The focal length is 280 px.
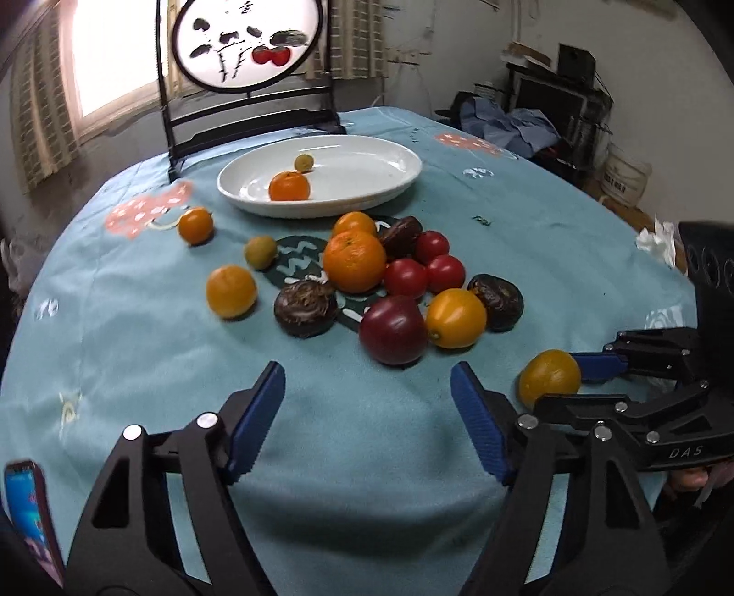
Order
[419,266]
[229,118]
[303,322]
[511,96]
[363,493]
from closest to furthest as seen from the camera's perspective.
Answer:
[363,493] → [303,322] → [419,266] → [229,118] → [511,96]

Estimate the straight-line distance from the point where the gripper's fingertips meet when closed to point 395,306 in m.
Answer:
0.038

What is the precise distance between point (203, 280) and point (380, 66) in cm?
113.0

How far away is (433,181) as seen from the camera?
353mm

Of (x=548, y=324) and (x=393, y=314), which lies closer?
(x=393, y=314)

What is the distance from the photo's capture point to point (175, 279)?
0.211 meters

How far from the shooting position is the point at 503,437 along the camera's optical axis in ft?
0.219

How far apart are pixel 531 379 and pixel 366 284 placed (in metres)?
0.123

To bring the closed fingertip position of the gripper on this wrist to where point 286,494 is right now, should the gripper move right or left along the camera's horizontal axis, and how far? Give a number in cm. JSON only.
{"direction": "left", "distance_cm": 3.9}

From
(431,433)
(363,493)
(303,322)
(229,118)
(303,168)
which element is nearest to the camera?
(363,493)

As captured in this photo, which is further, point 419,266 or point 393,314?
point 419,266

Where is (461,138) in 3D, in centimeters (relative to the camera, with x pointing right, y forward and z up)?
(19.4, 49.9, 31.5)

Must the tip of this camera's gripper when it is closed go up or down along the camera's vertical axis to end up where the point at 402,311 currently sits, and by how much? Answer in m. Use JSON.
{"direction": "up", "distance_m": 0.023}

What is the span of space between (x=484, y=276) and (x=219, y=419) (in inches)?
7.03

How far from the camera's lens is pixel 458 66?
1110 millimetres

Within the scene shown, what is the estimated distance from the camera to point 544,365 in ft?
0.420

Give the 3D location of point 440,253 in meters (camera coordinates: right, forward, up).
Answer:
(0.058, 0.218, 0.029)

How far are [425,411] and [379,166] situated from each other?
32.8 cm

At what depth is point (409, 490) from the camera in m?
0.111

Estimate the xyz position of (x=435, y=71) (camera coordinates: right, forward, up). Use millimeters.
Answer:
(356, 1108, 1137)

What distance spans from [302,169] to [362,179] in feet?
0.272

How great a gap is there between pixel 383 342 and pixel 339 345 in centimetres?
3.7

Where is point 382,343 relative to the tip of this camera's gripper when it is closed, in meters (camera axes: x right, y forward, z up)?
(0.008, 0.018, 0.007)

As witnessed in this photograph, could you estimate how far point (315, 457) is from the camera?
4.85 inches

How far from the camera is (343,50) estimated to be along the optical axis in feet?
2.447

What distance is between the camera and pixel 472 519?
94 mm

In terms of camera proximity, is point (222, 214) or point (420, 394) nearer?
point (420, 394)
